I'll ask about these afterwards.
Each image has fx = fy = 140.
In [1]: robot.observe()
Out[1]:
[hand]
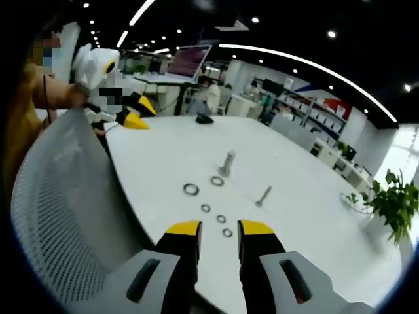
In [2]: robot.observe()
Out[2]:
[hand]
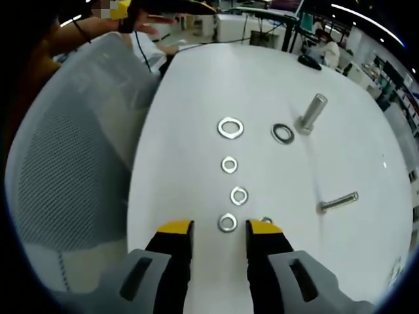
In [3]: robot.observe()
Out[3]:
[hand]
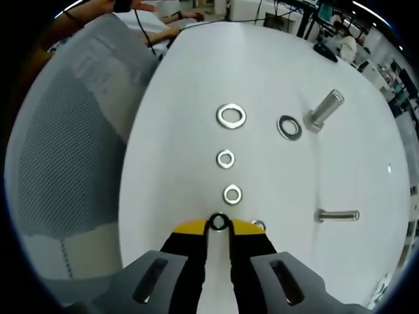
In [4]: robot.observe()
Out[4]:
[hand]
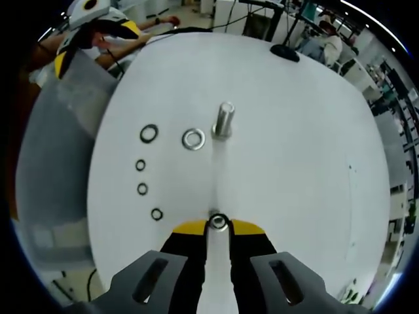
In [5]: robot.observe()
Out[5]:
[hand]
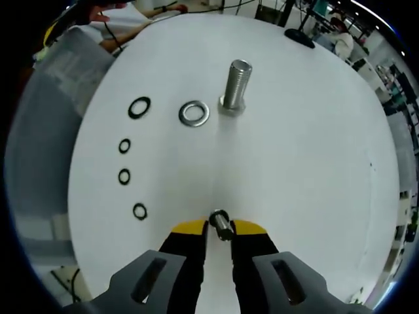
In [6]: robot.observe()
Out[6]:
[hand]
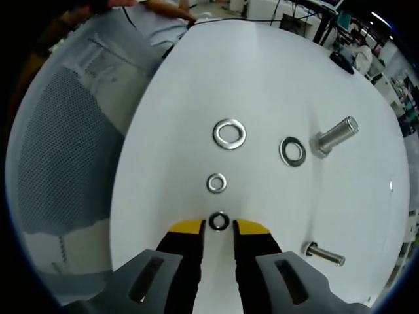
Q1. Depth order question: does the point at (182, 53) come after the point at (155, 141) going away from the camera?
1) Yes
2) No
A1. 1

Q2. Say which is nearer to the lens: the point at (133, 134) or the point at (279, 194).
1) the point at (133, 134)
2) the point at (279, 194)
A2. 2

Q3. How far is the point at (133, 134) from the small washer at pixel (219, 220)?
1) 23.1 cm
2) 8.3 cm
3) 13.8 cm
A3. 3

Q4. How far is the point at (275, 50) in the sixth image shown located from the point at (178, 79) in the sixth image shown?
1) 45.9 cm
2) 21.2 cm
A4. 2

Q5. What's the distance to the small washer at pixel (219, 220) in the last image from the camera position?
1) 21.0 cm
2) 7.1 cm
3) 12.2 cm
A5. 3

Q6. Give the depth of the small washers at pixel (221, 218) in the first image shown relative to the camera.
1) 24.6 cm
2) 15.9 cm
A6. 1

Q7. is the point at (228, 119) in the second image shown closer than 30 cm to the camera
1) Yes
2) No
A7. 1

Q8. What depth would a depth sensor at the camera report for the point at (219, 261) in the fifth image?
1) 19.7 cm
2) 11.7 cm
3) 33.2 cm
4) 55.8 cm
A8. 2

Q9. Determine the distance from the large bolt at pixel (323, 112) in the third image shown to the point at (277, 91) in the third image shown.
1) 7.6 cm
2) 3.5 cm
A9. 1

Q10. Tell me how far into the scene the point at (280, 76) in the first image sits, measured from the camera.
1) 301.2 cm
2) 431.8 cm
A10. 2

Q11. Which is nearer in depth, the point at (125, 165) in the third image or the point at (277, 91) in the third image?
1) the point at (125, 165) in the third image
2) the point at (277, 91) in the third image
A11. 1

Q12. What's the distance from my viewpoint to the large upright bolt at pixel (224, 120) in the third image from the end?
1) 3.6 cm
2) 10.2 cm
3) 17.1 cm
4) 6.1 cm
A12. 3

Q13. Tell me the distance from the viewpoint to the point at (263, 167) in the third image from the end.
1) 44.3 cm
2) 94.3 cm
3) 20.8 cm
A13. 3

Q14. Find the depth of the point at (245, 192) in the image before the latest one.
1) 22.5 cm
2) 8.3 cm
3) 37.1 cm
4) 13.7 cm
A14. 4

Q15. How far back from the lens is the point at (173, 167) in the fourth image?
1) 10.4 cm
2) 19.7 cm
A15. 2

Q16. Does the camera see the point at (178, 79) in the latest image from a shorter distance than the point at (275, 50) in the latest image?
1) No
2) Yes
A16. 2

